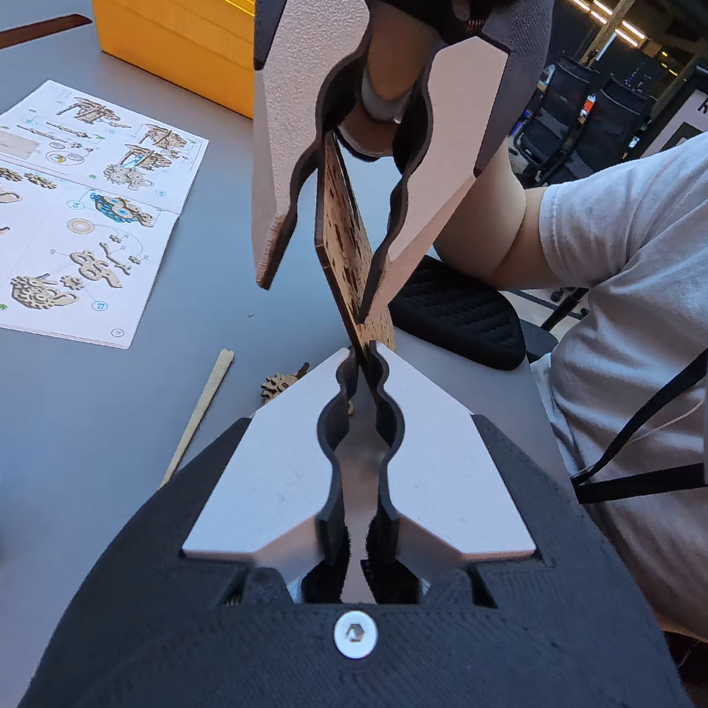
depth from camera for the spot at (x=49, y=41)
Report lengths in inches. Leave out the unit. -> 17.0
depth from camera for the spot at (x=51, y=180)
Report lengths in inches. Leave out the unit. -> 11.5
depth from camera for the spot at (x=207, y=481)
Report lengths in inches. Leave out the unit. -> 3.0
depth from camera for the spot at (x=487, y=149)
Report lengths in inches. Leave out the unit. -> 5.2
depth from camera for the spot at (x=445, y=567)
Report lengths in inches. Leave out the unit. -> 2.4
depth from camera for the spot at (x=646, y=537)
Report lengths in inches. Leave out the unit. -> 10.6
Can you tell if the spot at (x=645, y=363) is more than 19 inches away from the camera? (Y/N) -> N
